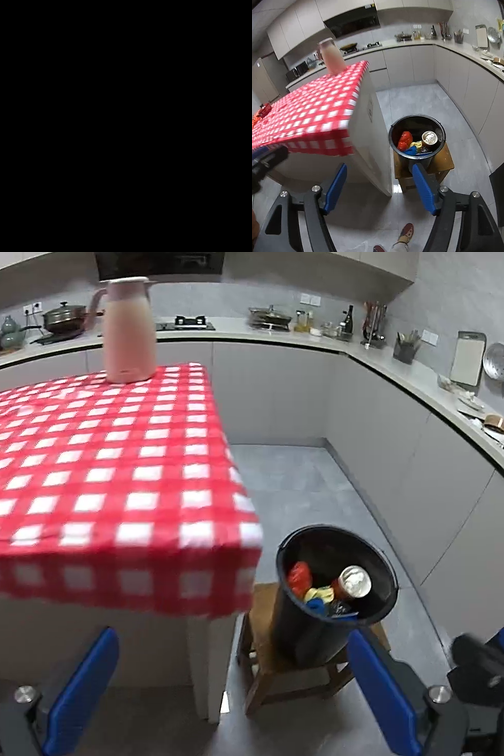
Relative to the camera, the pink jug near (129,330) sits at a depth of 57.3 cm.
From the lens, the red-and-white checked cloth near (59,481) is about 34.7 cm away.
The picture puts the spot at pixel (254,700) at a depth of 80.2 cm.
From the viewpoint, the spot at pixel (51,435) is farther than the spot at pixel (72,544) by approximately 16.6 cm.
